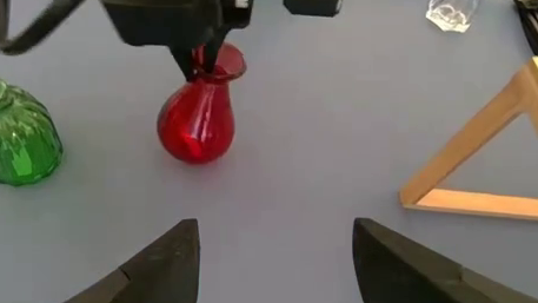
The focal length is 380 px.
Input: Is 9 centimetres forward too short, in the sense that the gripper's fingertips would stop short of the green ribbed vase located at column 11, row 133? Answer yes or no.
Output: Yes
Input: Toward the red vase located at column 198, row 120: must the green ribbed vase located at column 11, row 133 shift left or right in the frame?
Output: Right
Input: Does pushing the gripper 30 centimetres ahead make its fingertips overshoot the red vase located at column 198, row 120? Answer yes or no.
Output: Yes
